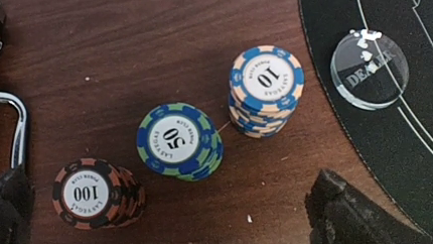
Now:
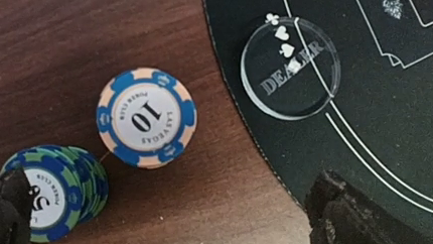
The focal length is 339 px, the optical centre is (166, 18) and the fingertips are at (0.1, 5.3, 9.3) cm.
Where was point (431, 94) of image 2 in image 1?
out of view
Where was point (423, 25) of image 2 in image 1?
out of view
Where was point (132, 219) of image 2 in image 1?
[238, 183]
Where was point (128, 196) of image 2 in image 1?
[237, 163]
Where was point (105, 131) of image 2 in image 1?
[237, 85]
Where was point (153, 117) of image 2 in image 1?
[274, 78]
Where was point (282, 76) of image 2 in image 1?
[363, 73]
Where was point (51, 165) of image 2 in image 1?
[190, 113]
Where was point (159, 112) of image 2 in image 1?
[278, 74]
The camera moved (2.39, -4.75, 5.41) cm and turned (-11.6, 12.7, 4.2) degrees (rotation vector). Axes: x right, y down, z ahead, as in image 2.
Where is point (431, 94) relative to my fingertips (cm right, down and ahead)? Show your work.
In image 1: out of view, so can't triangulate
Estimated depth ≈ 18.1 cm
Right of the camera ≈ 18.3 cm
Down from the camera ≈ 5.2 cm
Offset = (right, down, depth) - fingertips = (18.3, 5.2, 18.1) - (0.1, 5.3, 9.3) = (18.2, -0.1, 8.8) cm
Between the fingers? no
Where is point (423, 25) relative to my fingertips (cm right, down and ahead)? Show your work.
In image 1: out of view, so can't triangulate
Estimated depth ≈ 20.2 cm
Right of the camera ≈ 19.1 cm
Down from the camera ≈ 0.5 cm
Offset = (right, down, depth) - fingertips = (19.1, 0.5, 20.2) - (0.1, 5.3, 9.3) = (19.0, -4.8, 10.9) cm
Between the fingers? no
